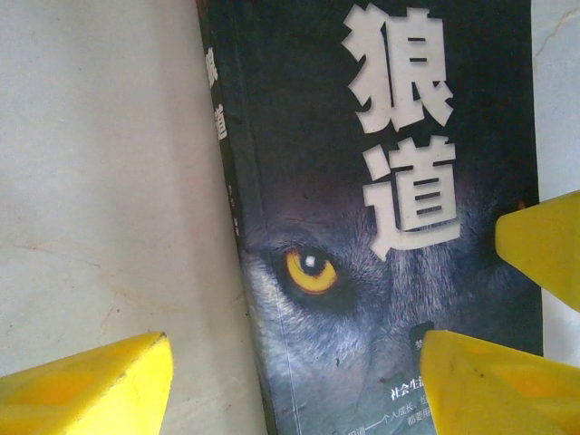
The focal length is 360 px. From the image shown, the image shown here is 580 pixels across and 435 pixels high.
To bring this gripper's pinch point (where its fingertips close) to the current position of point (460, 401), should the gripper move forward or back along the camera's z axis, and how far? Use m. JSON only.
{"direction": "back", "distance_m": 0.021}

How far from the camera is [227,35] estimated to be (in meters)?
0.11

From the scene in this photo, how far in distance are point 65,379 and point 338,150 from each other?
99mm

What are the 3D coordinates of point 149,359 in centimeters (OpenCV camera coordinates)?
(-3.2, 3.2, 8.1)

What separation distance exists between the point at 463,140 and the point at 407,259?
5.8cm

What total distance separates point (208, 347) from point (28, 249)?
0.201ft

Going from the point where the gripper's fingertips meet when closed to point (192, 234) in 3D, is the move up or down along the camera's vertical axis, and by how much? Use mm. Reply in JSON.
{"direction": "up", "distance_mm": 29}

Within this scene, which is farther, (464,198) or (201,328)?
(464,198)

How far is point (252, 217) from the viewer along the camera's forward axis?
11.2cm

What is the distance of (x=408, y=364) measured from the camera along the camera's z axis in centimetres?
14.1

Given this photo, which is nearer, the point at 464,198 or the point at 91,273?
the point at 91,273

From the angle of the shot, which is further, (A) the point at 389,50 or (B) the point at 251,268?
(A) the point at 389,50

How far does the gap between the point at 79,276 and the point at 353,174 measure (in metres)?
0.09

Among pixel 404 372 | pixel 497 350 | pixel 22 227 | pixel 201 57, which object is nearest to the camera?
pixel 497 350

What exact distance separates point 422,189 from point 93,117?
0.12 meters

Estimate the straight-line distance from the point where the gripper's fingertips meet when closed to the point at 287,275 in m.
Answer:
0.03

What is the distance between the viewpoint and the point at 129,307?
0.359ft

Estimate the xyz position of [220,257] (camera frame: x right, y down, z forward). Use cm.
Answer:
(-2.4, 1.4, 12.2)

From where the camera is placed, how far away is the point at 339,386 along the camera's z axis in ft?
0.42

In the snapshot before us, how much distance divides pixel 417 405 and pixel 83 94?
164 mm

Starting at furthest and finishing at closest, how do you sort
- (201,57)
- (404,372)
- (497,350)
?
(404,372), (201,57), (497,350)

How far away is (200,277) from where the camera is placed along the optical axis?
119 mm

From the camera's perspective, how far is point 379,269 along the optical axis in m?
0.13

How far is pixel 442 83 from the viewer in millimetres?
145

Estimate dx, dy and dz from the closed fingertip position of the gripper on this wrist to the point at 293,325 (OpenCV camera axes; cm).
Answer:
(-0.1, 0.1, 2.6)

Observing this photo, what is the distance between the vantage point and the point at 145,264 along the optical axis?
4.39 inches

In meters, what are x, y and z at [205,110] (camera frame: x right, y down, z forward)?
(-0.029, -0.036, 0.120)
